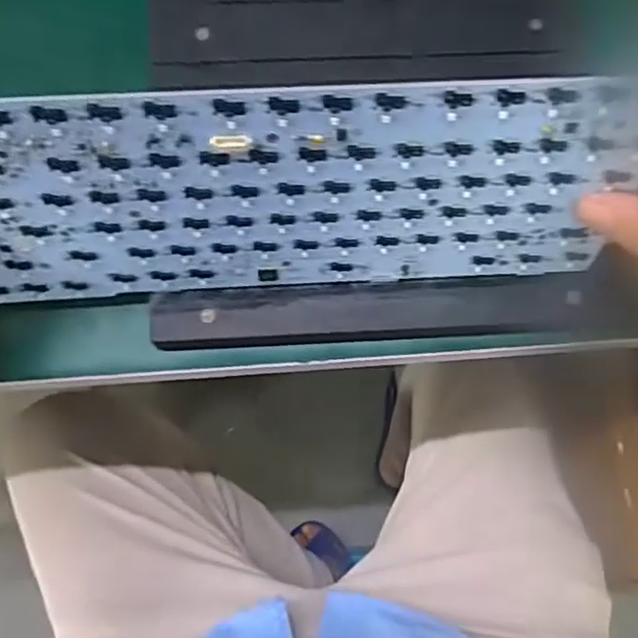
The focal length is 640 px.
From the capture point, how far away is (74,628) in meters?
0.49

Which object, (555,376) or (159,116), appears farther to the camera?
(555,376)

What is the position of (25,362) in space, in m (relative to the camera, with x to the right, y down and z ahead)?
(-0.153, 0.024, 0.343)

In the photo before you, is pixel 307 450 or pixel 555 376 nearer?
pixel 555 376

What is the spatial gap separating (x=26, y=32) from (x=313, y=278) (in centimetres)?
24.5

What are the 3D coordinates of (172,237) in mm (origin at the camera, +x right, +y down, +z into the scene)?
(-65, -36, 296)

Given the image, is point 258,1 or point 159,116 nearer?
point 159,116

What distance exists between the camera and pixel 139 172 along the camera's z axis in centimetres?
26.0

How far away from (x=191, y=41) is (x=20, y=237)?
0.511 feet

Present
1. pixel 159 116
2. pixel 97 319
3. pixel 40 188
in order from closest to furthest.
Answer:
pixel 159 116, pixel 40 188, pixel 97 319

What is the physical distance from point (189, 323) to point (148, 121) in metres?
0.12

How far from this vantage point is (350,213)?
0.29 meters

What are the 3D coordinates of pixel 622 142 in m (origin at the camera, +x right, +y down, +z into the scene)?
(0.122, -0.070, 0.256)

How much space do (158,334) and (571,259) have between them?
0.21 metres

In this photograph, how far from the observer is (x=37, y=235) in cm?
28.8

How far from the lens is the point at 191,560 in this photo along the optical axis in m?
0.48

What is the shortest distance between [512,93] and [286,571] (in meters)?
0.56

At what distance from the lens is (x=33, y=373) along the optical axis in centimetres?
34.6

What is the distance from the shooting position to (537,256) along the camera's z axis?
1.051 ft

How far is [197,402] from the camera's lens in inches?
40.13

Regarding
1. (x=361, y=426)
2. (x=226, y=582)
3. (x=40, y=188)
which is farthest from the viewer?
(x=361, y=426)

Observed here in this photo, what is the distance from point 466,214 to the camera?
0.29 m

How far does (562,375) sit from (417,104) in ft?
1.26
